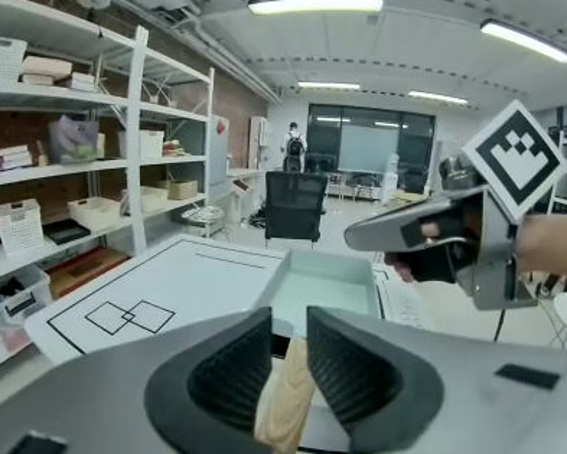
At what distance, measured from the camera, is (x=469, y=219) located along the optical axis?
137 millimetres

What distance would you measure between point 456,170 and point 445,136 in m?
6.49

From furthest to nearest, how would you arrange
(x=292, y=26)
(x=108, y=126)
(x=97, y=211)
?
(x=292, y=26)
(x=108, y=126)
(x=97, y=211)

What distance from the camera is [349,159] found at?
5.45 m

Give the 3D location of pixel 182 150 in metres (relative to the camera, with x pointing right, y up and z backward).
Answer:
(-1.000, 0.737, -1.948)

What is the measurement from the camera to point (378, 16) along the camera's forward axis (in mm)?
1776

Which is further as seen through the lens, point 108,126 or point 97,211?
point 108,126

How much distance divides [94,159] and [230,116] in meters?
3.27

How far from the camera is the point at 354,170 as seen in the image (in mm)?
5510

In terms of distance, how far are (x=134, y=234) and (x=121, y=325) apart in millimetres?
1442

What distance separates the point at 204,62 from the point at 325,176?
2.84 meters

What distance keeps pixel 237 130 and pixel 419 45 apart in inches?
143.31

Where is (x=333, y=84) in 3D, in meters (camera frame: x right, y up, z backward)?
(1.024, 2.877, -3.782)

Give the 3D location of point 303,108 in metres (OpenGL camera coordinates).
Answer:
(0.519, 3.051, -5.103)

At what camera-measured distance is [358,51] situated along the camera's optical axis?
2.78m

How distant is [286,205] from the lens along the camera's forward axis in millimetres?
1827

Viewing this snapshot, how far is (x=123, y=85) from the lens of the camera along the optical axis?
162.8 cm

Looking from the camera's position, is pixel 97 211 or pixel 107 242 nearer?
pixel 97 211

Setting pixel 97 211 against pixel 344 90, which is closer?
pixel 97 211

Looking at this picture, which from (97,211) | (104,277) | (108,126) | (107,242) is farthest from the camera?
(107,242)

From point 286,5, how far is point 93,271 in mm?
2766

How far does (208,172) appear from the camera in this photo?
7.844ft

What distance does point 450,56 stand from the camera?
2265 mm
